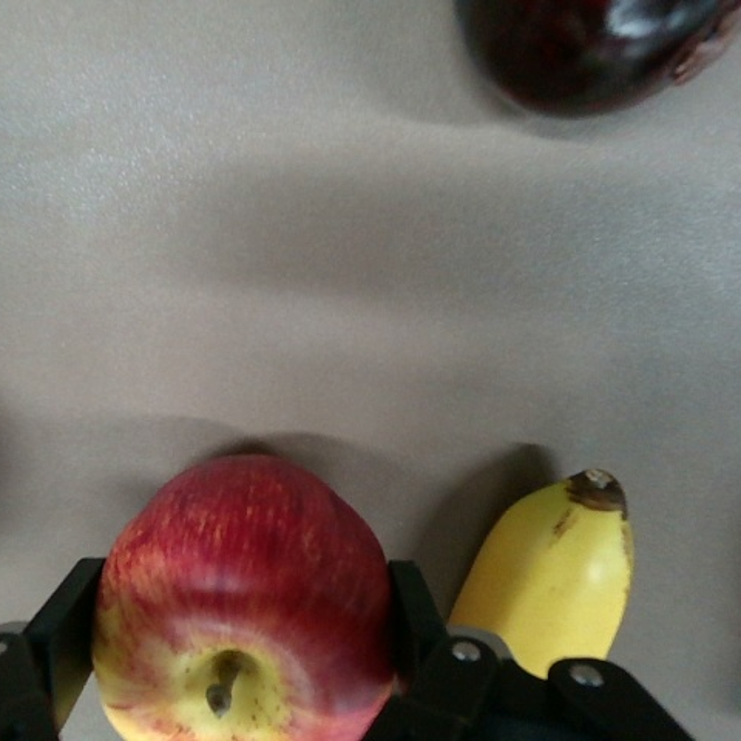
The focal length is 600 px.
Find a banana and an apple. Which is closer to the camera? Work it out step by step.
Banana: pixel (548, 579), depth ≈ 15.3 cm
Apple: pixel (243, 609), depth ≈ 12.1 cm
Compare the depths: 12.1 < 15.3
Answer: apple
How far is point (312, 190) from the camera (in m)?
0.158
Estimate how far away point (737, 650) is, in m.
0.193
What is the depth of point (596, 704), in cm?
9.5
